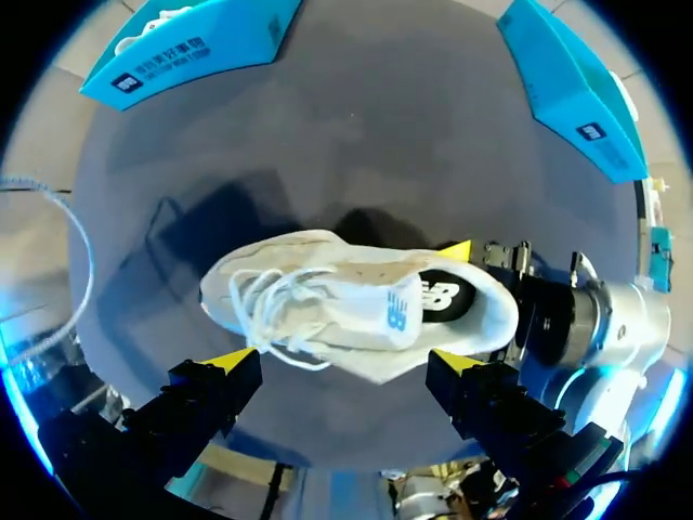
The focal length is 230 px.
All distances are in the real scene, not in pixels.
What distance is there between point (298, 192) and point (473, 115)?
0.834 feet

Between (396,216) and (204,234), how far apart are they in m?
0.228

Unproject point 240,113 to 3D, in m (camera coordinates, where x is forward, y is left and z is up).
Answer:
(0.221, 0.131, 0.193)

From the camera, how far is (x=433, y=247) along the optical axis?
243 mm

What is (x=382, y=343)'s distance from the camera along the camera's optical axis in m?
0.158

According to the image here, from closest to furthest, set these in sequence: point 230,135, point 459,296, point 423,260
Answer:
1. point 423,260
2. point 459,296
3. point 230,135

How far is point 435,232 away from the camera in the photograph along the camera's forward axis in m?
0.241

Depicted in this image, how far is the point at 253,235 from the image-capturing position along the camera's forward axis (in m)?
0.241

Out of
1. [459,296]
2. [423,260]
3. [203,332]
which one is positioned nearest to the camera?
[423,260]

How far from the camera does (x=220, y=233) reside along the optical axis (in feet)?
0.789

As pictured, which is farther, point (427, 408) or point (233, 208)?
point (427, 408)

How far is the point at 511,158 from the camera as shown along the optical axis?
22.8cm

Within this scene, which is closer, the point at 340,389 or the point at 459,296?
the point at 459,296

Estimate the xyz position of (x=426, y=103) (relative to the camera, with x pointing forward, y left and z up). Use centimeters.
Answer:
(22.1, -10.2, 20.3)

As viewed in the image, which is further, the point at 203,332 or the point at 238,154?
the point at 203,332

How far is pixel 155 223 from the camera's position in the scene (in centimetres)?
23.8

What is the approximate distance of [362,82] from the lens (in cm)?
21.8

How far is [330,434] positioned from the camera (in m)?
0.275

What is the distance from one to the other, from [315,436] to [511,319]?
31.0cm

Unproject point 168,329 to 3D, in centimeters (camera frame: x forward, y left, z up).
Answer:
(25.7, 26.2, -9.6)

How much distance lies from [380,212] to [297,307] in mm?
135

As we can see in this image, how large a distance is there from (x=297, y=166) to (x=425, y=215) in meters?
0.151

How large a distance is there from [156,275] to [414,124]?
0.397 metres
